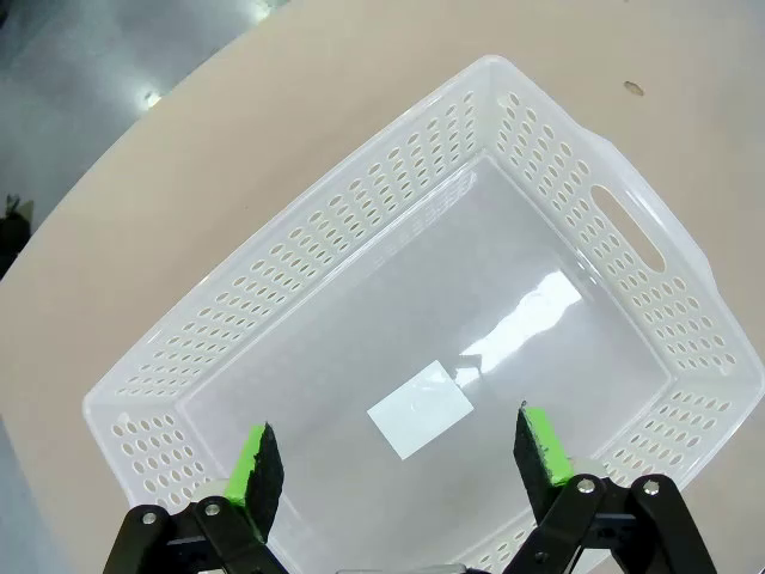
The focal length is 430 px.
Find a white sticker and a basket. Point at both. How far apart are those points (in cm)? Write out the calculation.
White sticker: pixel (428, 403), depth ≈ 24.0 cm
Basket: pixel (484, 262), depth ≈ 24.6 cm
Difference across the image ≈ 8.7 cm
Depth difference = 24.6 - 24.0 = 0.6 cm
Distance = √(difference across the image² + depth difference²) = √(8.7² + 0.6²) = 8.7 cm
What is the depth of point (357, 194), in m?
0.208
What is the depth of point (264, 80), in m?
0.287
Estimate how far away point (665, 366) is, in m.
0.220
